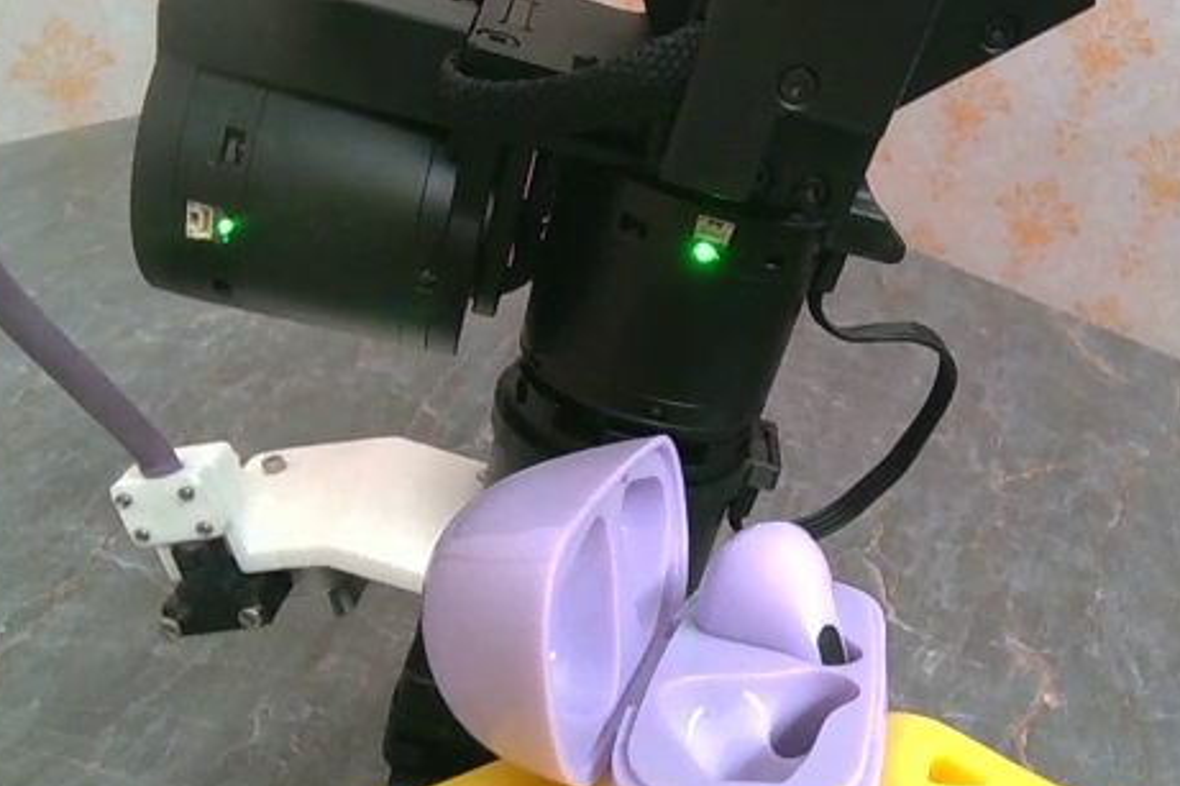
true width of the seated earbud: 12 mm.
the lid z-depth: 70 mm.
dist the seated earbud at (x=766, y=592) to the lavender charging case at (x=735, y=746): 15 mm.
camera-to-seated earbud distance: 91 mm.
